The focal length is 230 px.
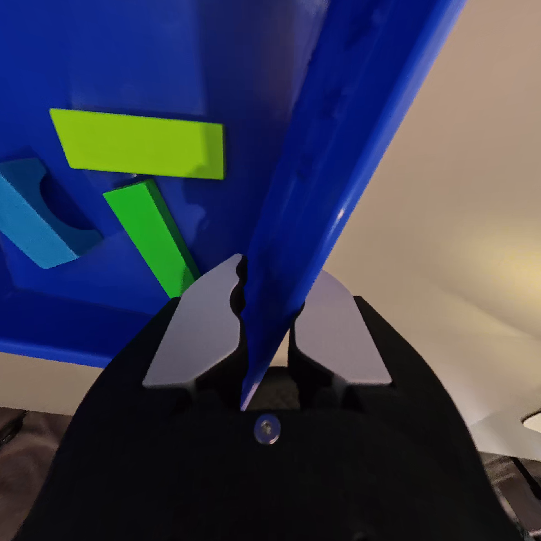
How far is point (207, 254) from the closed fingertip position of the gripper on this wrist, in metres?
0.060

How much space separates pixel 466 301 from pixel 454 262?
56 millimetres

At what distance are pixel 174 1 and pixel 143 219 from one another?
11.1 cm

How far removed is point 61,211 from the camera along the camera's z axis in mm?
162

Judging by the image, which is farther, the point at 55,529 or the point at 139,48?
the point at 139,48

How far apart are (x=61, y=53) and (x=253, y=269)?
15.3 cm

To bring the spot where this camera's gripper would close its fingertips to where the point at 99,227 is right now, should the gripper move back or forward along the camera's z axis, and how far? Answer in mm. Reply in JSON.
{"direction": "forward", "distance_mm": 23}

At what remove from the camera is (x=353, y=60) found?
0.261 feet

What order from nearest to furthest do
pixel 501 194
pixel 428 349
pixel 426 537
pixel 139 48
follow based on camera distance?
pixel 426 537 → pixel 139 48 → pixel 501 194 → pixel 428 349

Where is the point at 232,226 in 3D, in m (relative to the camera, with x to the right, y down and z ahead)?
(-0.028, -0.033, 0.168)

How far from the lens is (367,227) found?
175mm

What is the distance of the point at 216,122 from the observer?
135mm

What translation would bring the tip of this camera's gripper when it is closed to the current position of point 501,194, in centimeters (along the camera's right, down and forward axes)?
(16.8, -4.8, 1.8)

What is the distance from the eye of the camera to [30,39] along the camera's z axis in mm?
116

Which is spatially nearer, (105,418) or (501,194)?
(105,418)

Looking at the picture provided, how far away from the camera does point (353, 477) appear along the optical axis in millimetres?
43

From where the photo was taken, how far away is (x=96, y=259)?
18.2 cm

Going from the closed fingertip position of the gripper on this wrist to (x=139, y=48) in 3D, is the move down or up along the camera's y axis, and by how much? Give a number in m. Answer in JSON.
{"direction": "up", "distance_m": 0.109}

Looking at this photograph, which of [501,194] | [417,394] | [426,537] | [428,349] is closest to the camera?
[426,537]

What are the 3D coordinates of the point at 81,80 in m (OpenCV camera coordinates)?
(-0.103, -0.104, 0.124)

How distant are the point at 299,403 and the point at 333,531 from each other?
0.276 meters

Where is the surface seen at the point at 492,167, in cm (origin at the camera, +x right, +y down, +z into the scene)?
(15.0, -6.9, 15.3)

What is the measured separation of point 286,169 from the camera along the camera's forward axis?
0.126 metres

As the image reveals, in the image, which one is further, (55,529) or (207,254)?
(207,254)

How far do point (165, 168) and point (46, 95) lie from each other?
0.247 ft

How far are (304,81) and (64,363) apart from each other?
0.354 m

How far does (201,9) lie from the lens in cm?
11.1
